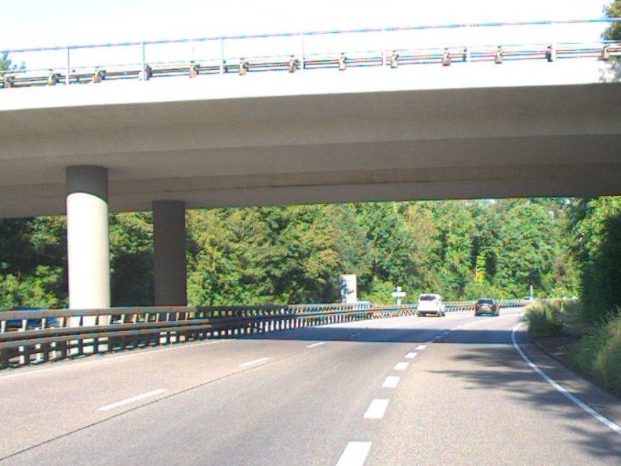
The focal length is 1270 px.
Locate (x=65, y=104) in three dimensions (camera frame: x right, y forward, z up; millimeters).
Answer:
(-6296, 33777, 3142)

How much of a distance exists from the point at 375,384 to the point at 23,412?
773cm

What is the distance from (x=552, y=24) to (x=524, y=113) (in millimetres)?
2914

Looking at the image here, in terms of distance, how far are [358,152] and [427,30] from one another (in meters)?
5.20

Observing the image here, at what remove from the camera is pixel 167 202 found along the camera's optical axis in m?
47.7

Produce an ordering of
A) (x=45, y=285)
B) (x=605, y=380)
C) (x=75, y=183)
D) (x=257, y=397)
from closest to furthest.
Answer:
(x=257, y=397), (x=605, y=380), (x=75, y=183), (x=45, y=285)

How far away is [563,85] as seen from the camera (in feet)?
102

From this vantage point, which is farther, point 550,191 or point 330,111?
point 550,191

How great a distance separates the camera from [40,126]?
118 ft

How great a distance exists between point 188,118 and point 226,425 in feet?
65.3

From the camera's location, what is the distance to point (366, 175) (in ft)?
143

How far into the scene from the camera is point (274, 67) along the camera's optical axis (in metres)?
33.6

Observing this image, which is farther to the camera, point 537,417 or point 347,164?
point 347,164

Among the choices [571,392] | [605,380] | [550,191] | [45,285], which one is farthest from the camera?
[45,285]

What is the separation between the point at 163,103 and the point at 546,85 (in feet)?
32.1

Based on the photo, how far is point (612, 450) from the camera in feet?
42.5

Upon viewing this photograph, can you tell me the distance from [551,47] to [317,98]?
6042mm

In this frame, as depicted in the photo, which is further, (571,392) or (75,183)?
(75,183)

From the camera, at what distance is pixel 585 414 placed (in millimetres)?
17175

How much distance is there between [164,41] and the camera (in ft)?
108

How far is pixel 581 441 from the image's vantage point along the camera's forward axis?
45.3 feet

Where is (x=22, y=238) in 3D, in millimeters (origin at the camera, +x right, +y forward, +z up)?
(-17479, 79513, -354)

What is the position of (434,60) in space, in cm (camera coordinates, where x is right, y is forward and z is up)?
(320, 3259, 420)
